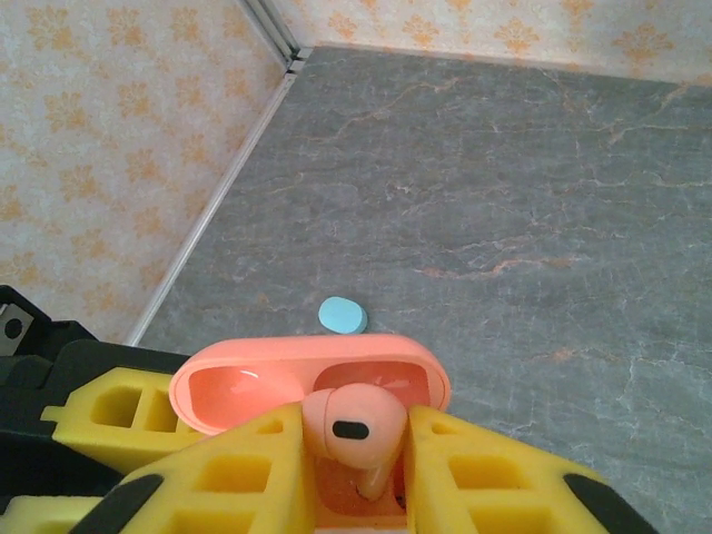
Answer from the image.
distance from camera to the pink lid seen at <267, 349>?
About 91 mm.

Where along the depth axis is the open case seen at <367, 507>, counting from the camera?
About 88 mm.

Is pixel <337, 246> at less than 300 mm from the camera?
No.

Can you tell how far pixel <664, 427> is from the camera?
Looks like 382 mm.

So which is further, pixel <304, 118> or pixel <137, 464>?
Pixel <304, 118> is further away.

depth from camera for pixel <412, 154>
Close to 597 mm.

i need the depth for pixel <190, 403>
96 mm, roughly.

